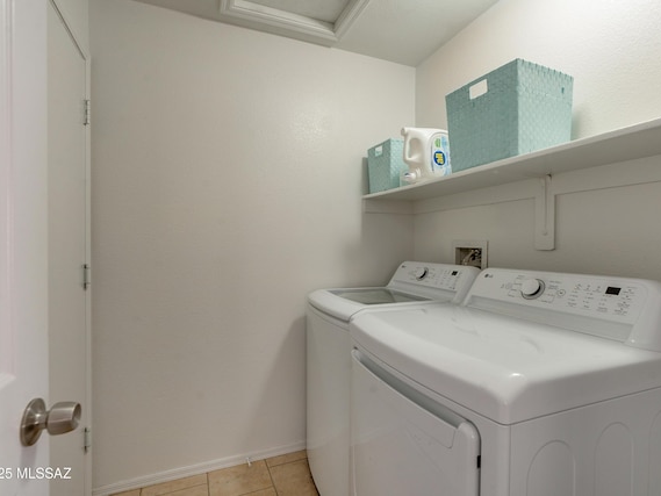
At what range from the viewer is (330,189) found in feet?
6.47

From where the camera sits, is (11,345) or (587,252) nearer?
(11,345)

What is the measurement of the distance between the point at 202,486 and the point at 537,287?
5.85 feet

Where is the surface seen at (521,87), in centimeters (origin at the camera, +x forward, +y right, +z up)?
(105, 62, 52)

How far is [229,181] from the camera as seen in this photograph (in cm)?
179

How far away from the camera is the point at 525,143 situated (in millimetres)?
1078

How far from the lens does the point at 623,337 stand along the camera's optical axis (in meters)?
0.83

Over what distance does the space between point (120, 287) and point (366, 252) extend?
1.33 metres

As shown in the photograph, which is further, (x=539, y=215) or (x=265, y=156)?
(x=265, y=156)

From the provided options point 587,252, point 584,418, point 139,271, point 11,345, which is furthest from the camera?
point 139,271

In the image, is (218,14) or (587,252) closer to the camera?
(587,252)

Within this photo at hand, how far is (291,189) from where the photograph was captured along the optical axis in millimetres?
1894

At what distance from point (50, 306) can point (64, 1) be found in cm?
111

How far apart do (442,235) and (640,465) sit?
4.32ft

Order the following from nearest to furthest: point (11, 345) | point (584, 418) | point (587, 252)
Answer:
point (11, 345), point (584, 418), point (587, 252)

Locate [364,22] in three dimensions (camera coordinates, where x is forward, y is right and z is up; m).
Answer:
(1.73, 0.18, 1.19)

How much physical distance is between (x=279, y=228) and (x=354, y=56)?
1.16 m

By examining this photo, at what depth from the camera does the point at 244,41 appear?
1.80m

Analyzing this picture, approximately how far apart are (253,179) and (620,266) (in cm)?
164

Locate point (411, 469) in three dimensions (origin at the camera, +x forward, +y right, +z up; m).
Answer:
(0.78, 0.20, -0.53)

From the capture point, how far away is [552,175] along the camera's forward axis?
1259mm

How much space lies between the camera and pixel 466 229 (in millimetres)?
1720

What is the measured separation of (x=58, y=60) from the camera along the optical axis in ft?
3.90
